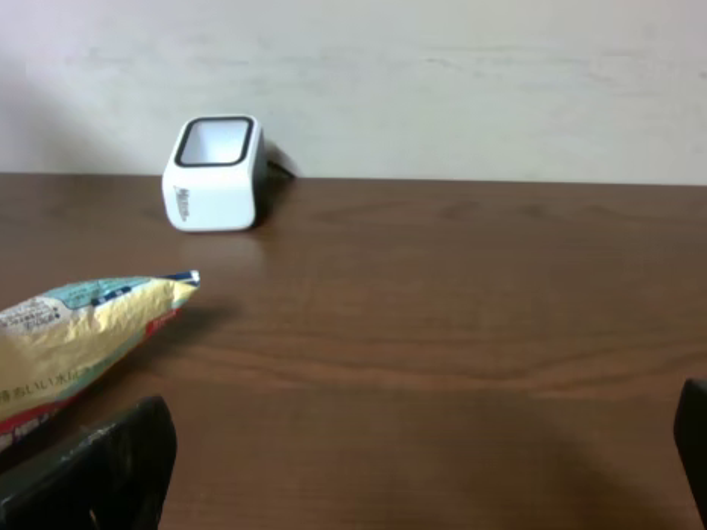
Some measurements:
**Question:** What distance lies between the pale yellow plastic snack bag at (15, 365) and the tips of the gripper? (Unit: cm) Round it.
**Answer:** 25

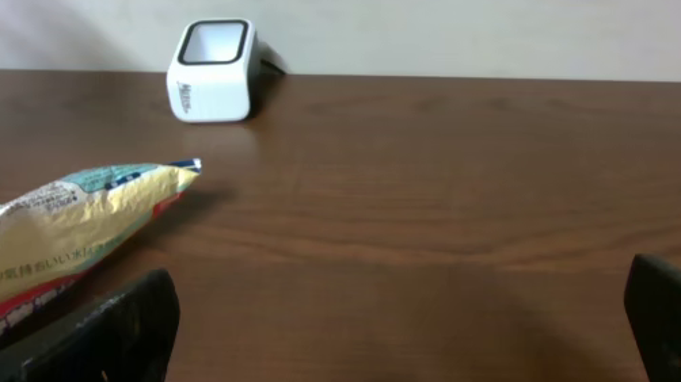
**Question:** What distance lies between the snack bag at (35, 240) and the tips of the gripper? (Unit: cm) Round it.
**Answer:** 25

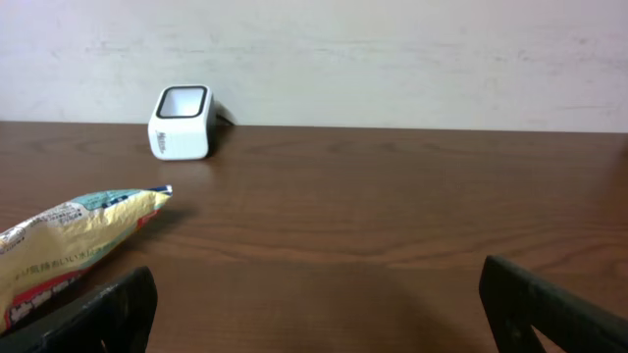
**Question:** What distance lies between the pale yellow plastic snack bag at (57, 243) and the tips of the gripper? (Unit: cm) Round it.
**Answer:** 25

